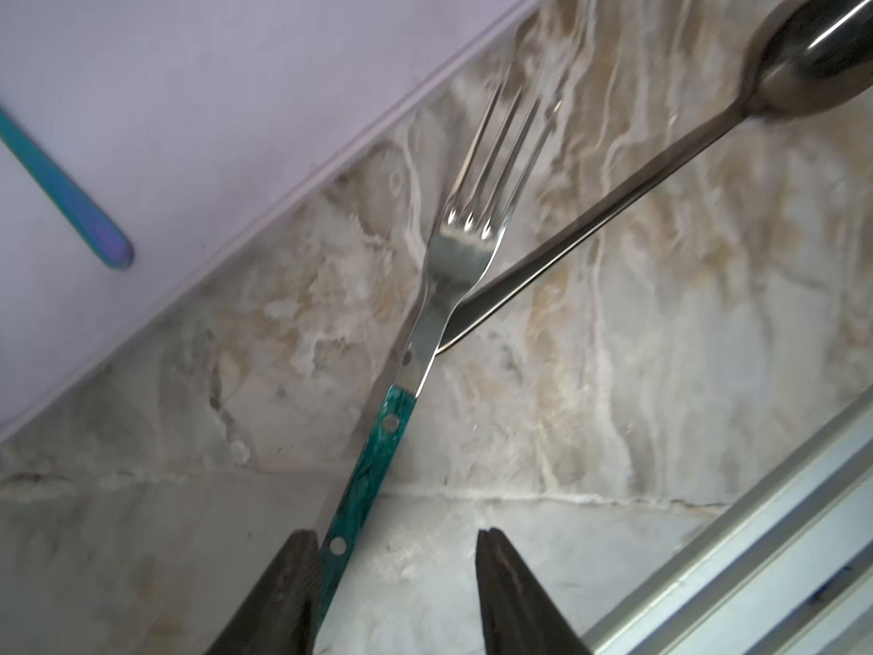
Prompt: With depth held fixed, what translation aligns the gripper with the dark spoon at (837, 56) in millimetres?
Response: right: 159mm; up: 113mm

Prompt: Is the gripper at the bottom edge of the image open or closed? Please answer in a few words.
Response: It is open.

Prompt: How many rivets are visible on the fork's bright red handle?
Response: The fork's handle is teal green rather than red, and two rivets are visible on it.

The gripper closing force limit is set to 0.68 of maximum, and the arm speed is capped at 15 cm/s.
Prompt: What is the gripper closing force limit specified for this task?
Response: The gripper closing force limit is 0.68 of maximum.

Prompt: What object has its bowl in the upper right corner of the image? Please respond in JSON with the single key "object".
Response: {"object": "spoon"}

